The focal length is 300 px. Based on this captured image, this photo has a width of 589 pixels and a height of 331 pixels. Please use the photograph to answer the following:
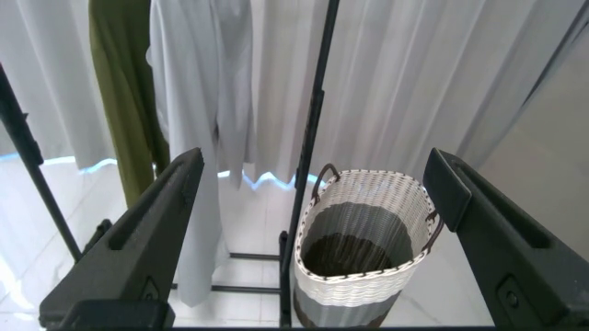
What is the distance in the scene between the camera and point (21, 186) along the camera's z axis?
1.292 metres

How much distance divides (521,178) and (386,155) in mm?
564

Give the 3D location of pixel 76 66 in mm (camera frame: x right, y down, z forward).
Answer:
(-909, -415, 1241)

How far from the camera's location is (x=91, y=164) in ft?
4.801

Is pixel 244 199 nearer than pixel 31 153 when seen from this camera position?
No

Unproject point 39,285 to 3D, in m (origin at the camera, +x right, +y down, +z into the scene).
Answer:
(-0.837, 0.403, 0.967)

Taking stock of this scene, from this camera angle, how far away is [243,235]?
4.133 ft

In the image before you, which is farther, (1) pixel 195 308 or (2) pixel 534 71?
(2) pixel 534 71

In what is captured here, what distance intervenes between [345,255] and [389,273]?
0.536 metres

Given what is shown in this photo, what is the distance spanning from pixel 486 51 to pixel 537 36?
216mm

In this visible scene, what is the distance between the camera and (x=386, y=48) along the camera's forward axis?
119.3 cm

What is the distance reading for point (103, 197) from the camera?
1.323m

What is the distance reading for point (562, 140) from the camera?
108.1 cm

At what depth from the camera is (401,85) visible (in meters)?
1.258

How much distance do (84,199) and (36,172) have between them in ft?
1.866

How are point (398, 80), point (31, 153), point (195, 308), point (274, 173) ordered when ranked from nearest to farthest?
point (31, 153)
point (195, 308)
point (398, 80)
point (274, 173)

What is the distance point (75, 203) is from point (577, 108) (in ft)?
6.609

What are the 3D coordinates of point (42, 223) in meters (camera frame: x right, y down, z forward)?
(-0.985, 0.236, 1.157)

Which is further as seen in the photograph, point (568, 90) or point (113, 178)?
point (113, 178)

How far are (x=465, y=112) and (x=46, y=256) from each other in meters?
1.823

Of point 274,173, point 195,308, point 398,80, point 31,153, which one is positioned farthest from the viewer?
point 274,173

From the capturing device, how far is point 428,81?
4.133 feet

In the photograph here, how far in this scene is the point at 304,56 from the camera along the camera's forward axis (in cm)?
119.6
